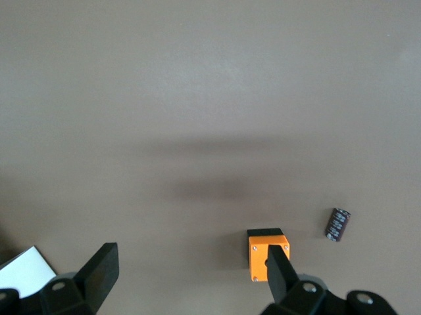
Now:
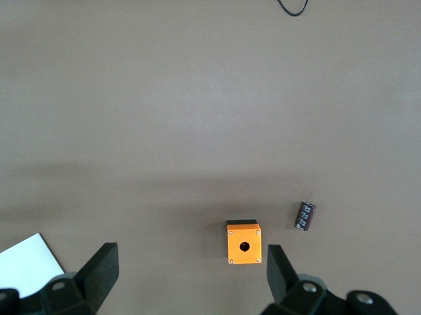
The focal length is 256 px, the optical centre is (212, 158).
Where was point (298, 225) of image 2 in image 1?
[330, 235]
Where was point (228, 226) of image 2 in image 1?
[250, 238]
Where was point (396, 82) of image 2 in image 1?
out of view
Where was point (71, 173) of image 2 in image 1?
[66, 178]
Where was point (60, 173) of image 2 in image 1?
[53, 179]
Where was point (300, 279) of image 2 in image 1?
on the gripper
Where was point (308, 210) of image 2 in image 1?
[342, 219]
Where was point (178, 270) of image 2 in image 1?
[192, 283]
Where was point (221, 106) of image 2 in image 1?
[242, 98]
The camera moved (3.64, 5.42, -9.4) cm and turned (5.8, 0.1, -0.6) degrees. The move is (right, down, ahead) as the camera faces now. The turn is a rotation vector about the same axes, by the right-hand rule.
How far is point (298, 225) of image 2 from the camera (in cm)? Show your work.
In image 1: (330, 235)
Lens distortion: small
Corrected for the turn = (330, 235) rotated by (-5.8, -0.1, 0.6) degrees = (333, 265)
Disparity in y = 265 - 225 = 40 px
Pixels from centre = 265 - 158 = 107 px
Depth = (focal length × move down - pixels from centre × move ahead) / disparity = (256 × 5.42 - 107 × (-9.4)) / 40 = (1387.52 - (-1005.8)) / 40 = 2393.32 / 40 = 59.8 cm
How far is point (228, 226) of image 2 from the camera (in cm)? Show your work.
In image 1: (250, 238)
Lens distortion: small
Corrected for the turn = (250, 238) rotated by (-5.8, -0.1, 0.6) degrees = (250, 268)
Disparity in y = 268 - 226 = 42 px
Pixels from centre = 268 - 158 = 110 px
Depth = (focal length × move down - pixels from centre × move ahead) / disparity = (256 × 5.42 - 110 × (-9.4)) / 42 = (1387.52 - (-1034)) / 42 = 2421.52 / 42 = 57.7 cm
